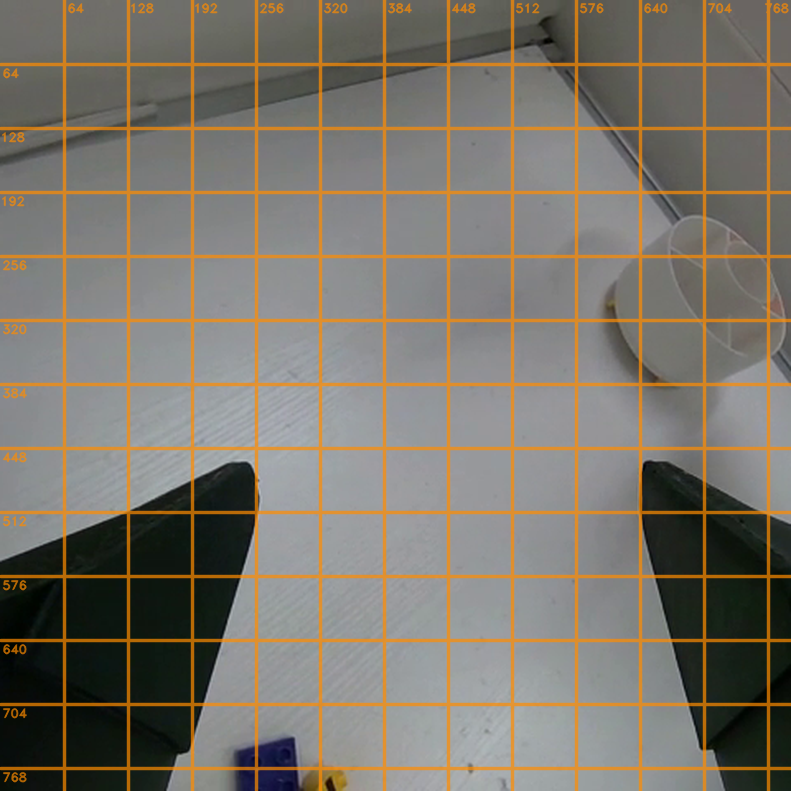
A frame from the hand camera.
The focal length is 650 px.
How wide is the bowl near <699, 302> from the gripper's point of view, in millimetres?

146

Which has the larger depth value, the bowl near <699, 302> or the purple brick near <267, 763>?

bowl

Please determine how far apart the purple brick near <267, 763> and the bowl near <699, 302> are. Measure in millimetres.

488

